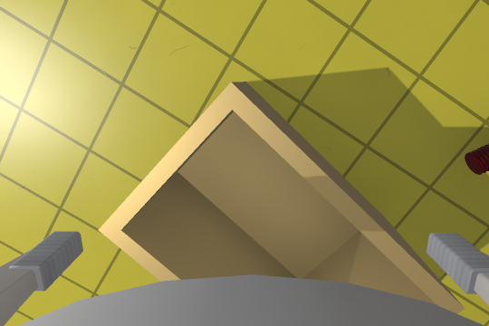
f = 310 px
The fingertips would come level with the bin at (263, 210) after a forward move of 0.102 m.
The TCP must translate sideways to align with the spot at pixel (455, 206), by 0.129 m to the right.
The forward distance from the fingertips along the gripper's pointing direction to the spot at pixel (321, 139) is 0.105 m.
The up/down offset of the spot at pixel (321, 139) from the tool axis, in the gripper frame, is 0.010 m up.
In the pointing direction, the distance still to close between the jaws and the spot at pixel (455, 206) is 0.100 m.
